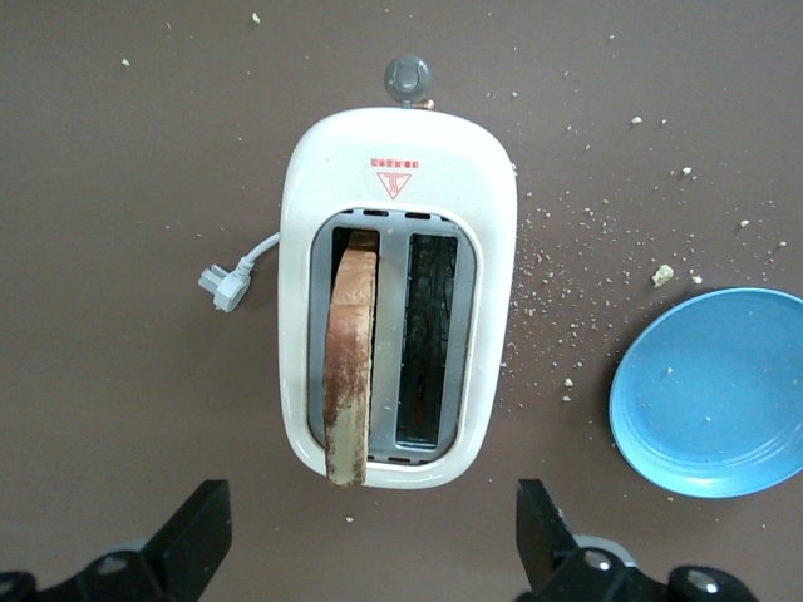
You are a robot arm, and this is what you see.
With respect to the fingers, the blue plate at x=707, y=394 is located on the right.
Moving straight along its axis, the tool tip reaches the level of the blue plate at x=707, y=394 after 10.4 inches.
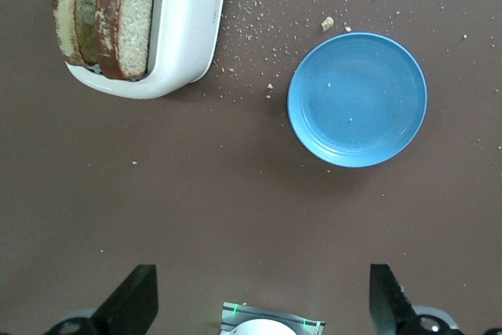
With respect to the fingers, the blue plate at x=357, y=93 is located on the right.
Moving straight along its axis, the tool tip reaches the level of the blue plate at x=357, y=93 after 14.8 inches.
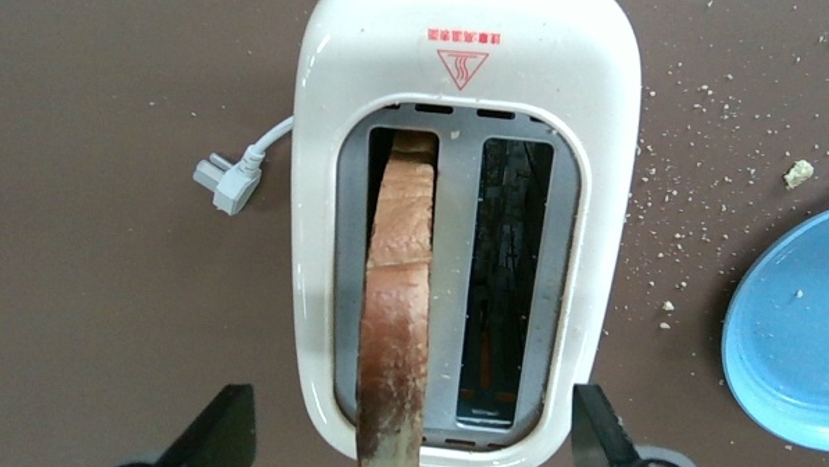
With respect to the fingers, the blue plate at x=807, y=321 is located on the right.
Moving straight along its axis, the tool tip reaches the level of the blue plate at x=807, y=321 after 8.2 inches.
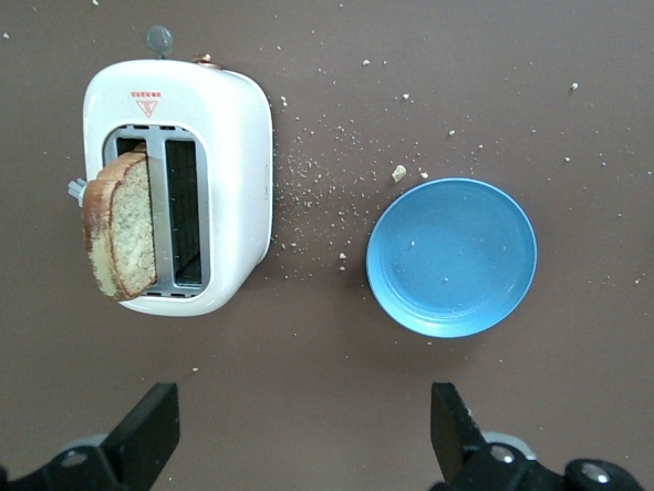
With respect to the fingers, the white toaster at x=200, y=116 is located on the left.
Moving straight along its axis, the tool tip reaches the level of the white toaster at x=200, y=116 after 7.2 inches.
